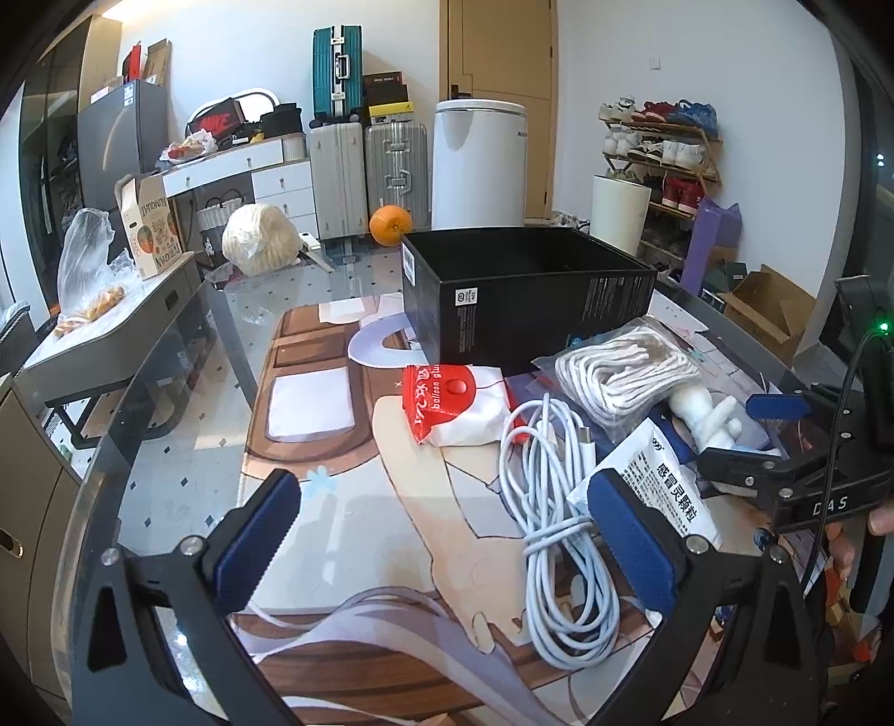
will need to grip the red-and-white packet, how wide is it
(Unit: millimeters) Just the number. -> 57
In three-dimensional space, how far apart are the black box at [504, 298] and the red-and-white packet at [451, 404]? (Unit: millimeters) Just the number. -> 69
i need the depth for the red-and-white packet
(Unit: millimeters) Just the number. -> 180
